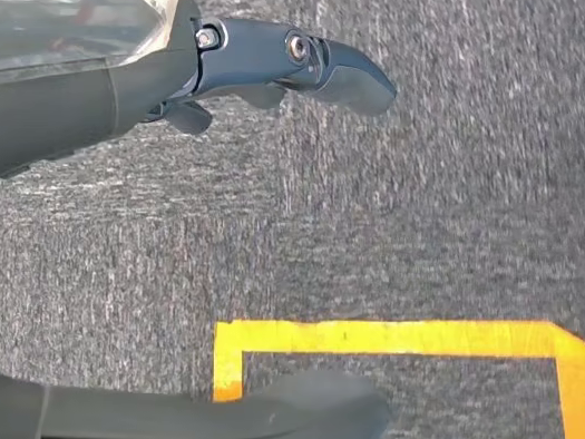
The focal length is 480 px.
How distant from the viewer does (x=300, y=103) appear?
64.2 centimetres

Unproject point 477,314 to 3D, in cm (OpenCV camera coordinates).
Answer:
(21.3, 11.0, 56.4)

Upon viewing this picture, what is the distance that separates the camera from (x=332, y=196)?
2.021 ft

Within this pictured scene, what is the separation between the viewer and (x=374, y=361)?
57.8cm

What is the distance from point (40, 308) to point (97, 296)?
0.092 m

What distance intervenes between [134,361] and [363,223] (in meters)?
0.353

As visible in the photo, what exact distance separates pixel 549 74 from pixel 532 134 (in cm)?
7.8

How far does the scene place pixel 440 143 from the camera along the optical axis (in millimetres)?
600

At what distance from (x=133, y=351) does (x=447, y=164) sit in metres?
0.473

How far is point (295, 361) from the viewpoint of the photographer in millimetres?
595

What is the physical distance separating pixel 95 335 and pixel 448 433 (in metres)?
0.465

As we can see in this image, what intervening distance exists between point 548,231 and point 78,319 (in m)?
0.613

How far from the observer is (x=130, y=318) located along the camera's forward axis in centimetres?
64.4

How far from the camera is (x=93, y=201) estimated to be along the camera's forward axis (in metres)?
0.680

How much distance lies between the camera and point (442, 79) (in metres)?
0.610

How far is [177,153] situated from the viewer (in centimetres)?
66.6

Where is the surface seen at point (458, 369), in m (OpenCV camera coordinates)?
(0.189, 0.171, 0.560)

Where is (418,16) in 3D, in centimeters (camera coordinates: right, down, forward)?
(16.4, -26.6, 62.8)
